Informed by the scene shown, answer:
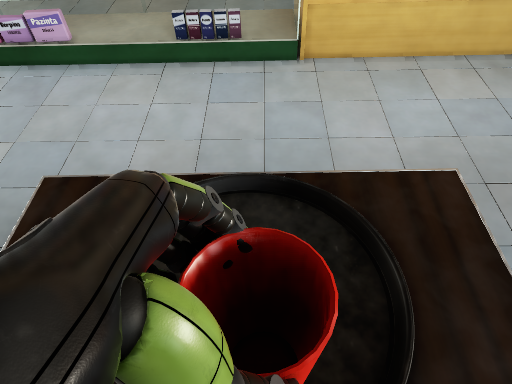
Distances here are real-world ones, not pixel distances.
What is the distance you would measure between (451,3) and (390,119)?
2.712 ft

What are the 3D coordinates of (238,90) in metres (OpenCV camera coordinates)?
(-0.100, -0.582, 2.062)

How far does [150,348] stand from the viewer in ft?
0.295

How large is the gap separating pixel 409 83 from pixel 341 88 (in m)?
0.395

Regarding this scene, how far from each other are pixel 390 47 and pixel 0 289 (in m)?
2.498

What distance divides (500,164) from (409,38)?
100.5cm

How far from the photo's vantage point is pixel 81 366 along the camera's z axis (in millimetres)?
70

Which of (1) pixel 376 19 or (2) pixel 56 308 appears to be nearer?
(2) pixel 56 308

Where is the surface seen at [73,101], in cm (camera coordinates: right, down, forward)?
(-103.3, -51.2, 203.5)

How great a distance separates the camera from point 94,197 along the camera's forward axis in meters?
0.112

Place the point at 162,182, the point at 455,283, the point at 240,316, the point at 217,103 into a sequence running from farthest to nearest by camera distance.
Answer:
the point at 217,103 > the point at 455,283 > the point at 240,316 > the point at 162,182

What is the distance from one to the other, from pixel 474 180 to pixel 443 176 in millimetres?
1219

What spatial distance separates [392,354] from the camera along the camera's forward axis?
356 millimetres

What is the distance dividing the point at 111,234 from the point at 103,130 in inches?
76.06

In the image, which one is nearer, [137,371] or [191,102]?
[137,371]

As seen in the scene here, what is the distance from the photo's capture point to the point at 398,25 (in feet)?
6.964

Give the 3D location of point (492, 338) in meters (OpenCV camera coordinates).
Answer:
(0.242, 0.150, 0.368)

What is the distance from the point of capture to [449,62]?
220.2cm

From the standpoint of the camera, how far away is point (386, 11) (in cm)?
206.5

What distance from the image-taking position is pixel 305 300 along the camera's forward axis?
0.218 m

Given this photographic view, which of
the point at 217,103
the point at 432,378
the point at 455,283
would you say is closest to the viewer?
the point at 432,378

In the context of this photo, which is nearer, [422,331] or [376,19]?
[422,331]

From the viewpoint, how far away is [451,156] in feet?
5.402
